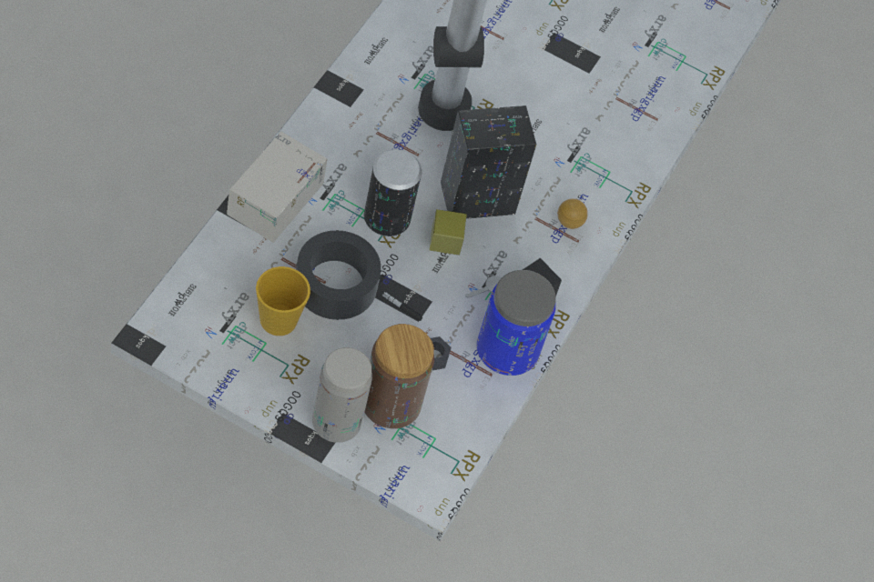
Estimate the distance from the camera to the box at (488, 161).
9.2ft
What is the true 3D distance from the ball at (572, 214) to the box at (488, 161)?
0.5ft
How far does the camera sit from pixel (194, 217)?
12.0ft
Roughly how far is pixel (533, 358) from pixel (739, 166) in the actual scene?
4.1ft
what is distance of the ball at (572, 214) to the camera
9.5ft
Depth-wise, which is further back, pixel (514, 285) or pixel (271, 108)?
pixel (271, 108)
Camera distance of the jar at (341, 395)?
8.5ft
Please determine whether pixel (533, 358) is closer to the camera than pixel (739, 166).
yes
